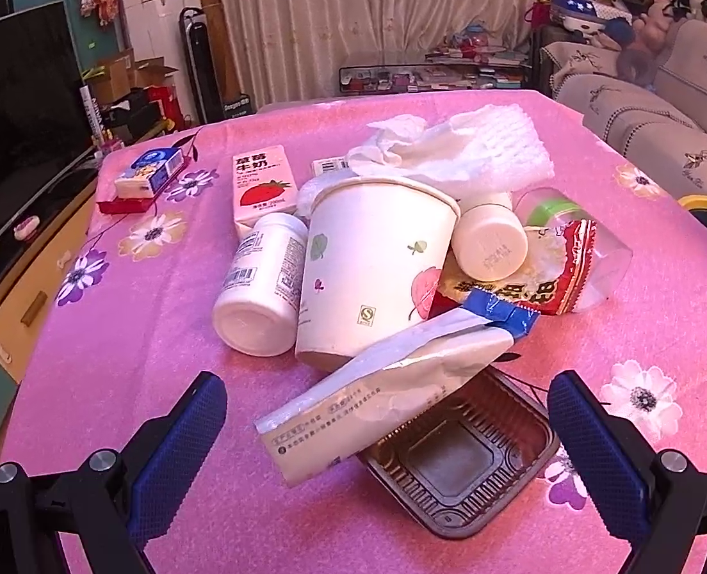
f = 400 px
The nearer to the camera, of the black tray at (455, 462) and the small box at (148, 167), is the black tray.
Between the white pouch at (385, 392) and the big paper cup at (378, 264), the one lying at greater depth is the big paper cup.
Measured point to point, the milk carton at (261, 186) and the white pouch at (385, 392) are 199 mm apart.
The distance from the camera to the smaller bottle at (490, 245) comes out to 203 mm.
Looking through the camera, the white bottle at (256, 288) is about 196 mm away.
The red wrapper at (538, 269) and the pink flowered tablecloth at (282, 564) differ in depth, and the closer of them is the pink flowered tablecloth.
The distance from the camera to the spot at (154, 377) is 212 mm.
